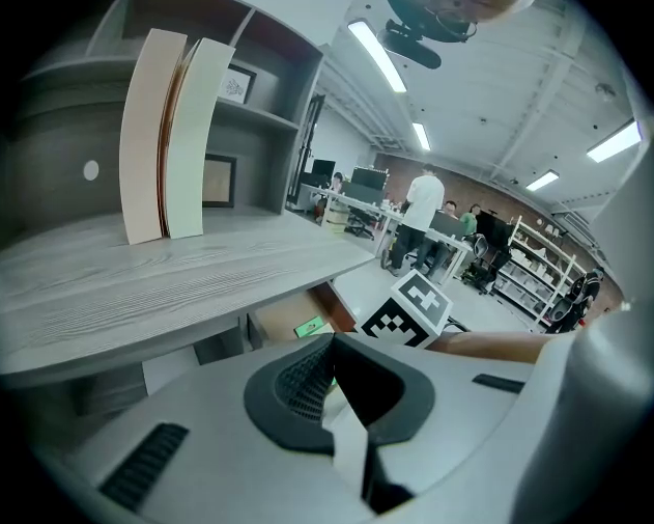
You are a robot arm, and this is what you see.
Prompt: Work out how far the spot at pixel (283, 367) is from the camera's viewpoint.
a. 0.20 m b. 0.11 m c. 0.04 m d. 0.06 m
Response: d. 0.06 m

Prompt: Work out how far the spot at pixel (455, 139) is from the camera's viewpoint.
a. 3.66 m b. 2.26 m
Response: b. 2.26 m

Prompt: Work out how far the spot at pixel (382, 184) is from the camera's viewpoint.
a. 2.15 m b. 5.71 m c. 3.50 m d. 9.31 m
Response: a. 2.15 m

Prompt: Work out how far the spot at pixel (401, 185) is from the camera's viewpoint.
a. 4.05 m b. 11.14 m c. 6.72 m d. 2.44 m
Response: a. 4.05 m

